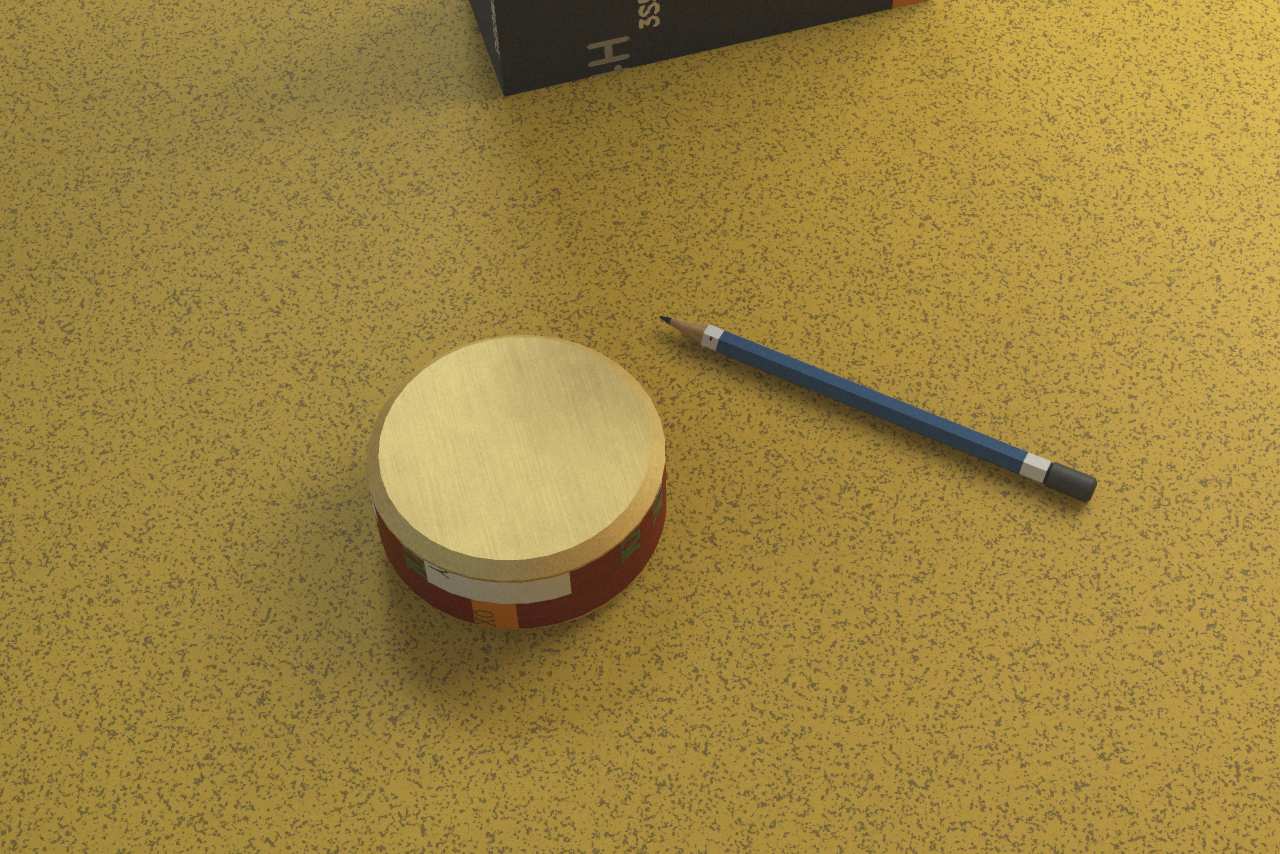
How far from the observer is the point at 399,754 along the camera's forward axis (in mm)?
551

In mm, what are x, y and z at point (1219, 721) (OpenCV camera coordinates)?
(159, 81, 552)

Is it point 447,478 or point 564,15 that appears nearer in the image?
point 447,478

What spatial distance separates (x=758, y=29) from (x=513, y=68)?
8.9 centimetres

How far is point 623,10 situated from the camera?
68.0 cm

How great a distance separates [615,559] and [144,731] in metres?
0.14

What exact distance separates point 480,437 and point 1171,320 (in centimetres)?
22.5

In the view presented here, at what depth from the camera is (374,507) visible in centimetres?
56.7

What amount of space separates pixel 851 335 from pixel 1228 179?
0.14 m

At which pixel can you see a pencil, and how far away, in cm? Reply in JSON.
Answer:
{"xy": [891, 409], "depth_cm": 60.7}

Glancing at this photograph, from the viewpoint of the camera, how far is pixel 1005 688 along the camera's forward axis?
559mm

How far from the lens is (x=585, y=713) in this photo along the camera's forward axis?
55.7 cm

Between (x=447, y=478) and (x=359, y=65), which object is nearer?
(x=447, y=478)

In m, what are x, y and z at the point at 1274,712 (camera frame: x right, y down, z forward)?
(0.174, 0.078, 0.553)

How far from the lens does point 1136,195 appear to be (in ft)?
2.18

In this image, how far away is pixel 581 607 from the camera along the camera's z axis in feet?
1.86

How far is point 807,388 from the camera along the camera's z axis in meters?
0.62

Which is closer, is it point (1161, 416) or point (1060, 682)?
point (1060, 682)
